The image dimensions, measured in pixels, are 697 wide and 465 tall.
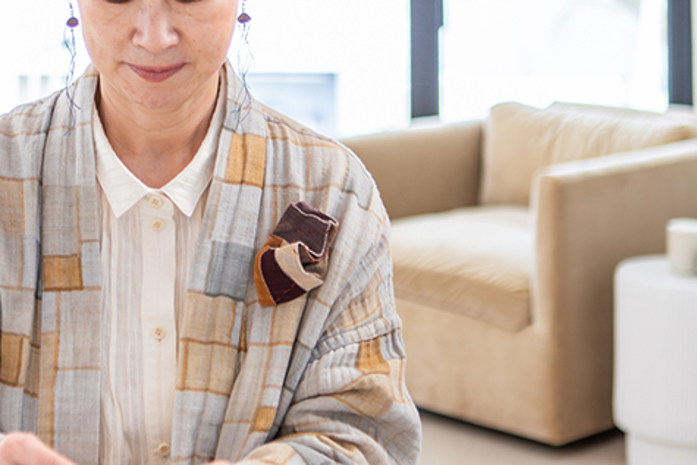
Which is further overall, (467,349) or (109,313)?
(467,349)

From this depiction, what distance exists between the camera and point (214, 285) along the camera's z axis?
1.19m

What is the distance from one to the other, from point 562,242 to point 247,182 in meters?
2.06

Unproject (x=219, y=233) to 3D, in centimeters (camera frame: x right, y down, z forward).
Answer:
(-12, 0, 119)

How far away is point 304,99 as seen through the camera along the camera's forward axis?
4.94m

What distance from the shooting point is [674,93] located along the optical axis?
15.5 feet

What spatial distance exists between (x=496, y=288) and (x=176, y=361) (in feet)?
7.05

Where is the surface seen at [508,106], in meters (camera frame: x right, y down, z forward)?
(0.50, -0.40, 4.17)

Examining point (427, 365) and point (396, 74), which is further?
point (396, 74)

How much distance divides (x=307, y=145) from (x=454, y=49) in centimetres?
369

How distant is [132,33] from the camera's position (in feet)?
3.71

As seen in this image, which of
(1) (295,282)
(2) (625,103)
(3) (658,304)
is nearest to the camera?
(1) (295,282)

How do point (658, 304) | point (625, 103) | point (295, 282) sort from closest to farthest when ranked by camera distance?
1. point (295, 282)
2. point (658, 304)
3. point (625, 103)

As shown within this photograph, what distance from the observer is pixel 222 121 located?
1.25 metres

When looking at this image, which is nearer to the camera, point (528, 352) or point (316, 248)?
point (316, 248)

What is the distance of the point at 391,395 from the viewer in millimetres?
1169

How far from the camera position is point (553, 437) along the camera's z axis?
3.25 metres

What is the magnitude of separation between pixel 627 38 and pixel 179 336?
384 centimetres

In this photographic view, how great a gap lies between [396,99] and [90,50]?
381cm

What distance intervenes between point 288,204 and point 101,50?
0.74 feet

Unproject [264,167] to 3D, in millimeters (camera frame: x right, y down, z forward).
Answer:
(-79, -61, 1230)

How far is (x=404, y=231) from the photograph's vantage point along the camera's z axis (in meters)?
3.64

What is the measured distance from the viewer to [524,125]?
411 centimetres
